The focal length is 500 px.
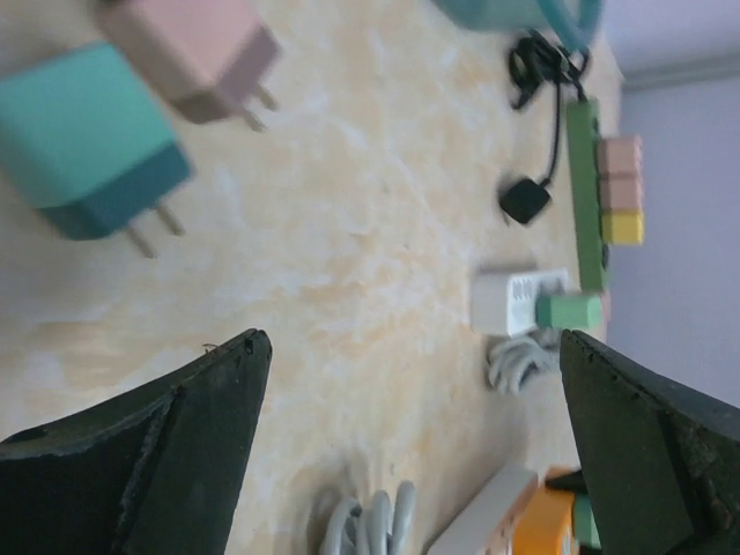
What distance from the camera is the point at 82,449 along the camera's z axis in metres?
0.071

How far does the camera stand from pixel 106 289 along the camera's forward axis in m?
0.176

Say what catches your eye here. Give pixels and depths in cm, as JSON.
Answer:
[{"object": "pink plug", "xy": [191, 46], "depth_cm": 16.6}, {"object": "teal plug", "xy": [76, 145], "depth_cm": 14.2}]

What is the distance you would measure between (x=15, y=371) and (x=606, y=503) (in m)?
0.168

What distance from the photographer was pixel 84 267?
0.559 ft

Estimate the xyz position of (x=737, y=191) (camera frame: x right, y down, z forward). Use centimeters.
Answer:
(59.2, -13.9, 75.1)

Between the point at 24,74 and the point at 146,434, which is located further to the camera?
the point at 24,74

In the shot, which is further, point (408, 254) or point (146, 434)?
point (408, 254)

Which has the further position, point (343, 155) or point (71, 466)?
point (343, 155)

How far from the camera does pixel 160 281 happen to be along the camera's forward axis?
0.191m

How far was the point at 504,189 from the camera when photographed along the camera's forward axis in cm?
43.5

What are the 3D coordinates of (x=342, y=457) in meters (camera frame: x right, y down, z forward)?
(-0.014, 0.099, 0.276)

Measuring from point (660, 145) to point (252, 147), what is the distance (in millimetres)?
845

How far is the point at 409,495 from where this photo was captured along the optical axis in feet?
0.865

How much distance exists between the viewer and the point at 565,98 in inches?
22.07

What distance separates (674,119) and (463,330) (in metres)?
0.706

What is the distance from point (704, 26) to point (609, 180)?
361 mm

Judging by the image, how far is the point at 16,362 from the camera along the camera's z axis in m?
0.157
